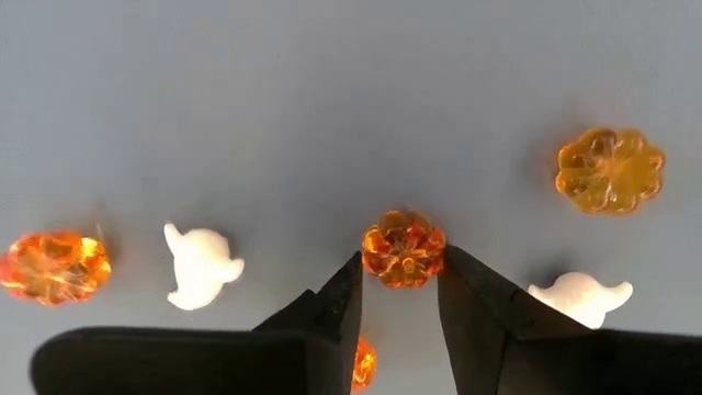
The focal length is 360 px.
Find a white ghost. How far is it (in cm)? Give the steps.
Location: (200, 263)
Edge pixels: (173, 267), (244, 263)
Size in pixels = √((244 - 173)² + (267 - 263)²) = 71 px
Actual size ≈ 2.1 cm
Depth = focal length × actual size / size in pixels = 360 × 2.1 / 71 = 10.6 cm
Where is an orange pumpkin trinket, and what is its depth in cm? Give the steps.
Location: (405, 247)
Edge pixels: (363, 249), (444, 249)
Size in pixels = 444 - 363 = 81 px
Actual size ≈ 2.3 cm
Depth = focal length × actual size / size in pixels = 360 × 2.3 / 81 = 10.2 cm
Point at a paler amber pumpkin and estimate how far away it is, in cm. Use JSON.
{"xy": [611, 170], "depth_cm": 9.0}
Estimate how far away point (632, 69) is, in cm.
9.5
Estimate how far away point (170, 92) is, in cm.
9.4
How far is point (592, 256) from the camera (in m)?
0.114
